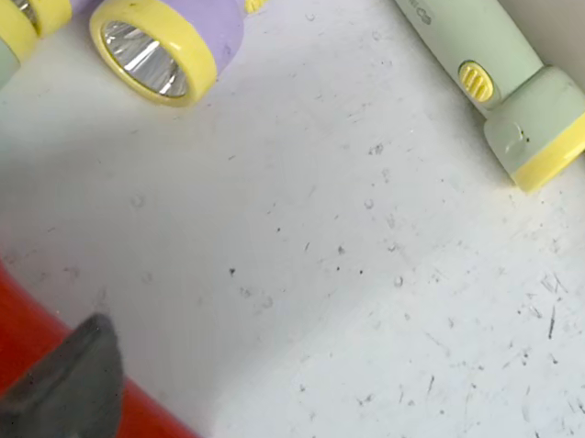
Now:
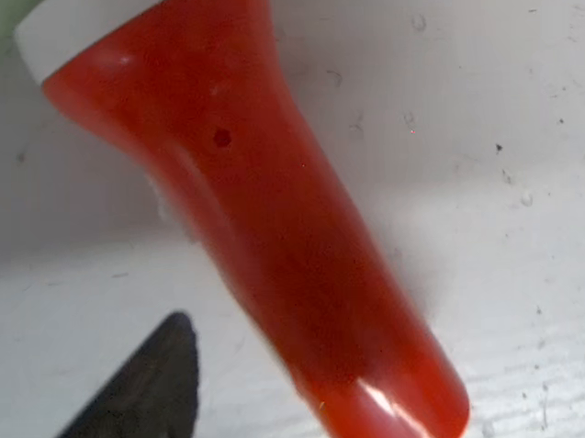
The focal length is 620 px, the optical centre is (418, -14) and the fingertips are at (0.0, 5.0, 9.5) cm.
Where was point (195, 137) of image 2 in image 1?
out of view
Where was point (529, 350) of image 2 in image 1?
[303, 425]
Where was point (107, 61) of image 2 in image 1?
out of view
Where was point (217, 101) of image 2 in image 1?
out of view
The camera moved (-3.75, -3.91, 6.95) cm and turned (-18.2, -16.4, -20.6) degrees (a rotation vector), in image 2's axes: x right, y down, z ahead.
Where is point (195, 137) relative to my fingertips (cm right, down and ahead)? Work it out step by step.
Same point in image 1: out of view, so can't triangulate
Depth by eye: about 11.7 cm
Right of the camera = (x - centre x) * depth / focal length = (195 - 418) * 11.7 / 620 = -4.2 cm
Down from the camera = (y - centre y) * depth / focal length = (137 - (-14)) * 11.7 / 620 = 2.8 cm
Offset = (right, down, depth) - fingertips = (-4.2, 2.8, 11.7) - (0.0, 5.0, 9.5) = (-4.2, -2.2, 2.2) cm
If I closed now, would that point be between the fingertips? no
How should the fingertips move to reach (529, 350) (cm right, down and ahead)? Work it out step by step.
Same point in image 1: (303, 425)
Lens distortion: small
Corrected for the turn = (303, 425) rotated by (18.2, 16.4, 20.6) degrees = (392, 144)
Parallax in y = 144 - 350 = -206 px
Pixels from centre = 144 - (-14) = 158 px
Depth = (focal length * move down - pixels from centre * move ahead) / parallax = (620 * (-3.91) - 158 * 6.95) / (-206) = (-2424.2 - 1098.1) / (-206) = -3522.3 / (-206) = 17.1 cm
Right of the camera: about 3.1 cm
Down from the camera: about 9.4 cm
Offset = (right, down, depth) - fingertips = (3.1, 9.4, 17.1) - (0.0, 5.0, 9.5) = (3.1, 4.4, 7.6) cm
If I closed now, would that point be between the fingertips? no
